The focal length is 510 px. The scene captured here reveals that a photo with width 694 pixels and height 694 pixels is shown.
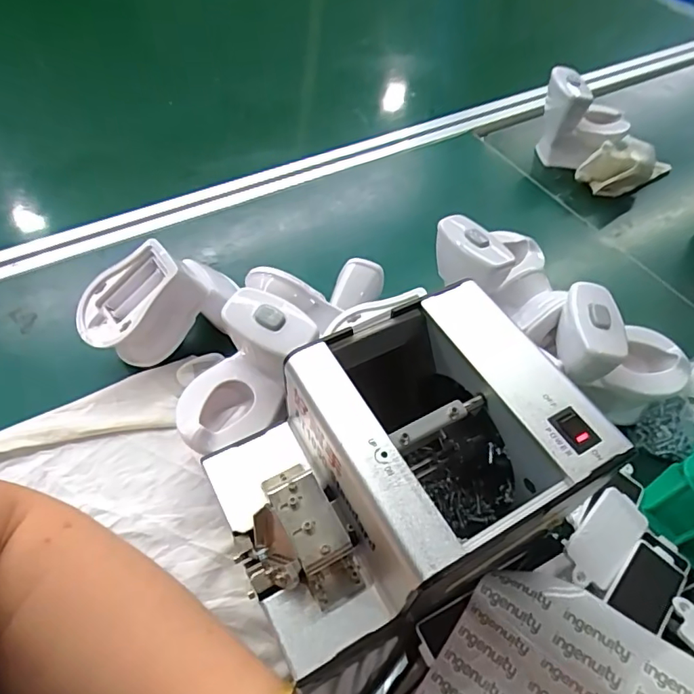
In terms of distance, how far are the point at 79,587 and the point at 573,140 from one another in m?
0.636

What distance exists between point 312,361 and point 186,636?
13.9 centimetres

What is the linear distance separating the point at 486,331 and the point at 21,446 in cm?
33.3

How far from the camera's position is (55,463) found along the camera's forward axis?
370 millimetres

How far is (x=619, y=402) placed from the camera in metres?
0.404

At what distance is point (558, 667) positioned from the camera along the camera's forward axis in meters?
0.277

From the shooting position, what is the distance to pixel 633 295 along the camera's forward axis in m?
0.626

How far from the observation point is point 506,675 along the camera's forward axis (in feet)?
0.939

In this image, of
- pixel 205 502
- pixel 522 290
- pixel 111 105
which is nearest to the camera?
pixel 205 502

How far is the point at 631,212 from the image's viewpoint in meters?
1.151

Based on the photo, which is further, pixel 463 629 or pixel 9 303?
pixel 9 303

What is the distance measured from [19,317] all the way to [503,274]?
41.1 cm

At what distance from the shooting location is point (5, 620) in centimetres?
21.9

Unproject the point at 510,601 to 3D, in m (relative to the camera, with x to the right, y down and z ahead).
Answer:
(0.093, 0.145, 0.294)

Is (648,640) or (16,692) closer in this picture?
(16,692)

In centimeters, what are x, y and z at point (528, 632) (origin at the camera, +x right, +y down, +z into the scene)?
(10.1, 15.9, 28.6)

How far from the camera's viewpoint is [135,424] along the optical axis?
15.34 inches

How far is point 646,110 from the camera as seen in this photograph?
2.711ft

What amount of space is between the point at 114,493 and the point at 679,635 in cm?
36.3

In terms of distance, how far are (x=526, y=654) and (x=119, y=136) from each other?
122.7 centimetres

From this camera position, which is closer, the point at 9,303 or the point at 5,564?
the point at 5,564

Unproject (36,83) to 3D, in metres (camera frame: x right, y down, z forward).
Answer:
(-0.642, -0.545, 1.063)

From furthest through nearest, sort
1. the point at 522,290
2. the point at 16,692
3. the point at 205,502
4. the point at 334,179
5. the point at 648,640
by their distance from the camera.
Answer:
the point at 334,179, the point at 522,290, the point at 205,502, the point at 648,640, the point at 16,692
